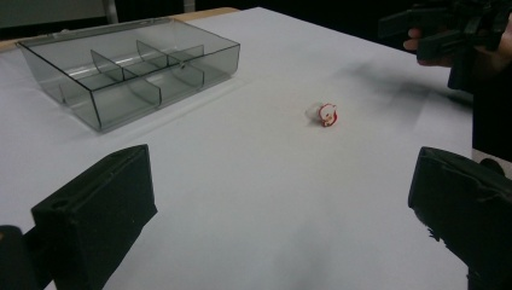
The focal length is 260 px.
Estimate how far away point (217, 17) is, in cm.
55.2
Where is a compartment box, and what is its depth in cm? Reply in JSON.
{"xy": [117, 69], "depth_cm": 27.5}
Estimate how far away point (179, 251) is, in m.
0.160
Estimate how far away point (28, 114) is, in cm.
23.7
